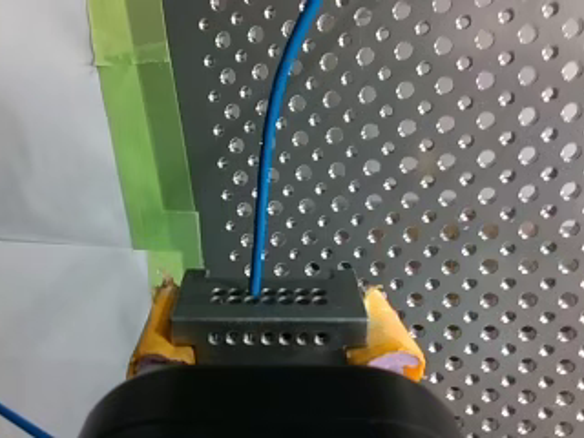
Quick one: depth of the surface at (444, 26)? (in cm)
29.2 centimetres

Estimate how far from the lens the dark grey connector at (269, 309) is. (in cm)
11.6 centimetres

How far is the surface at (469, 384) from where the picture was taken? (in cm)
33.5 centimetres

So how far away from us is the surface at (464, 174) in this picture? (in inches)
12.2 inches

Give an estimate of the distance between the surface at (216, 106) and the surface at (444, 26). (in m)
0.133 metres

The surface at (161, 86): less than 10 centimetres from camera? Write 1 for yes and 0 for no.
0

